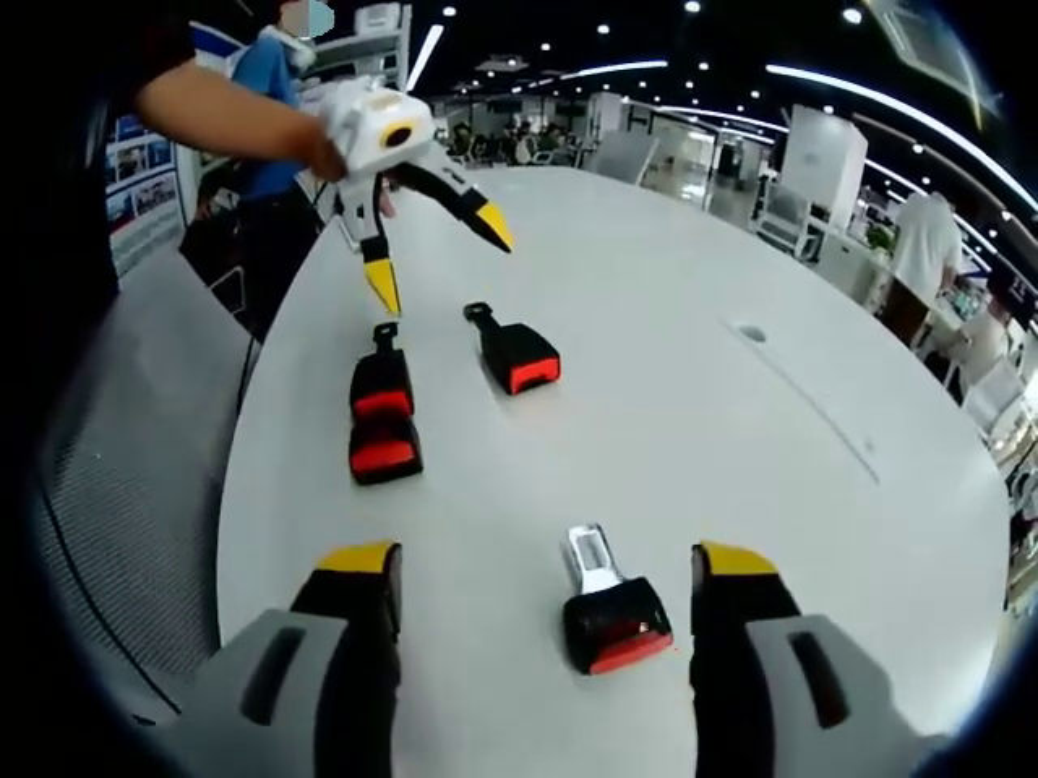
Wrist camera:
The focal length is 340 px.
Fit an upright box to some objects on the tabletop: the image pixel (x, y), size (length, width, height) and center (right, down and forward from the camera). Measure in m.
black seat belt buckle: [615, 621]; [0.087, 0.048, 0.028]; [0.039, 0.108, 0.153] m
black seat belt buckle: [383, 448]; [0.048, 0.047, 0.030]; [-0.091, 0.040, 0.225] m

